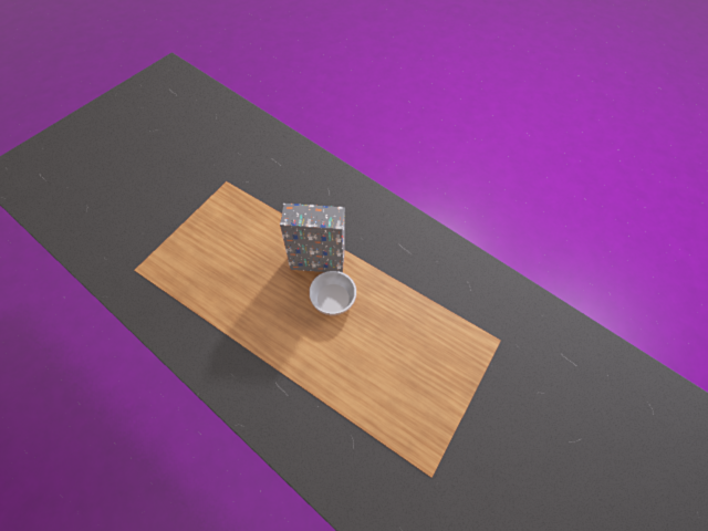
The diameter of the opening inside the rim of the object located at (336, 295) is 8.3 cm.
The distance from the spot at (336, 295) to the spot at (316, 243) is 12.4 cm.
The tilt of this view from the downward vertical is 29°.
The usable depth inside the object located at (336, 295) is 3.1 cm.
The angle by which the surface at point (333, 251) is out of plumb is 0°.
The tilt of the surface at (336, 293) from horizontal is 0°.
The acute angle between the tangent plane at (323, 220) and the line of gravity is 90°.
